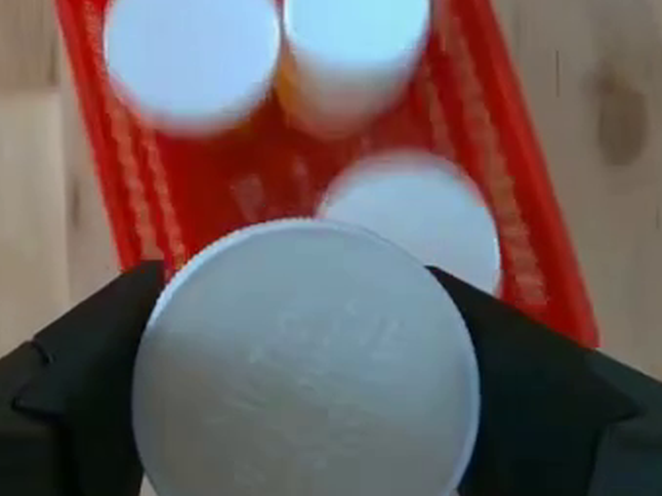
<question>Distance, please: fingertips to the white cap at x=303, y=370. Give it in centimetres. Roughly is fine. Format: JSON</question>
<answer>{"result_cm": 3}</answer>
